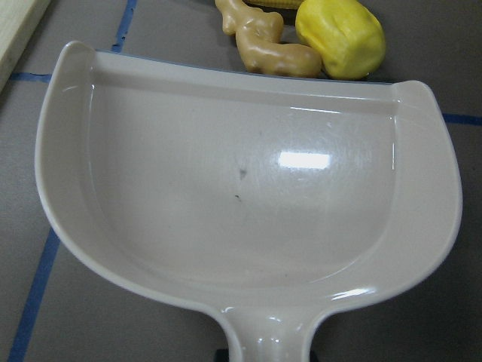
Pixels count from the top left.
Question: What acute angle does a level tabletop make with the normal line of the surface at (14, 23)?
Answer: 82°.

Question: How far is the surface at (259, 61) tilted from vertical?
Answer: 38°.

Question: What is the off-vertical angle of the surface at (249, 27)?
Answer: 73°.

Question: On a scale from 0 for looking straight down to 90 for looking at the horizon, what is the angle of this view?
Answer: 26°.

